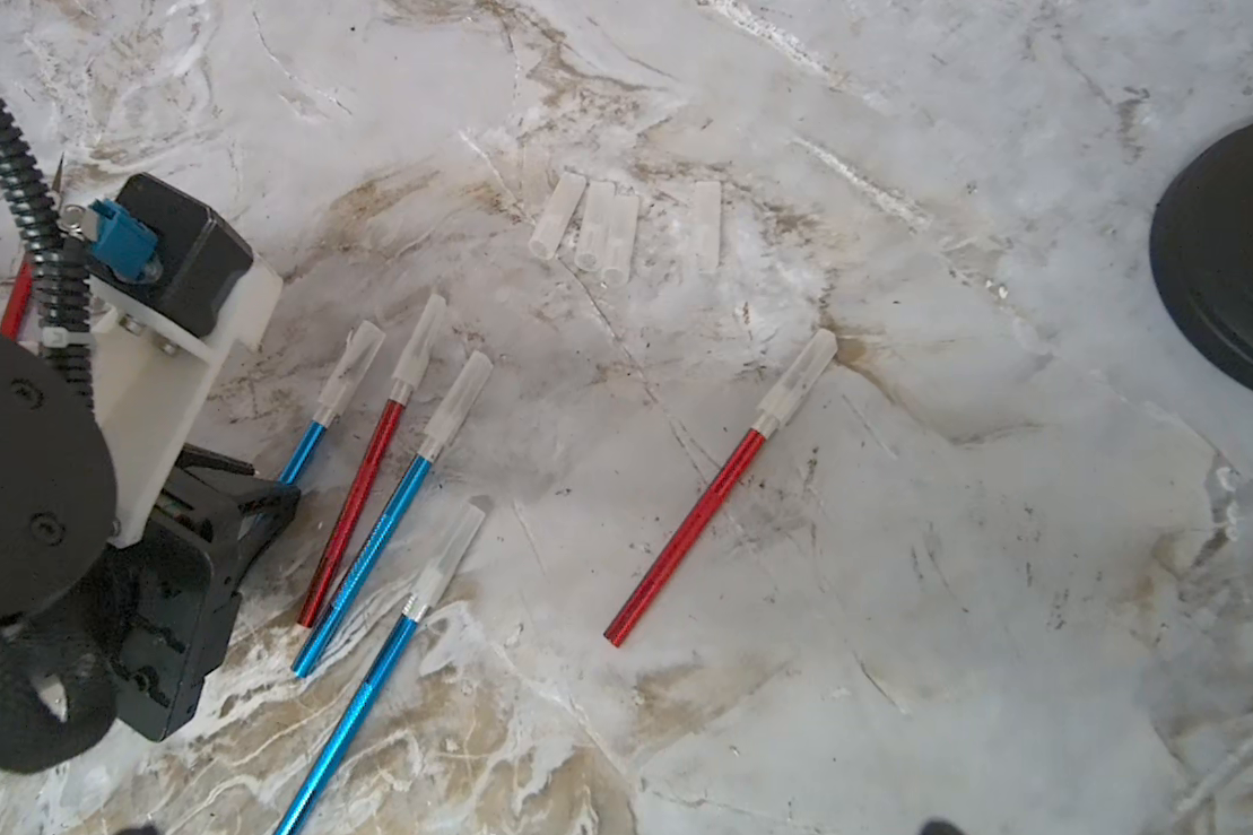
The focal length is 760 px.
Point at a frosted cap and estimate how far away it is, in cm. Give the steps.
Pixel: (783, 400)
Endpoints: (758, 432), (833, 335)
Span in the image = √((833 − 758)² + (432 − 335)²) = 123 px
Actual span ≈ 4.8 cm
Distance = focal length × actual span ÷ span in the image = 760 × 4.8 ÷ 123 = 29.7 cm
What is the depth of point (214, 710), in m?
0.31
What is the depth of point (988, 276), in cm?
30.5
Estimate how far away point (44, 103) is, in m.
0.44
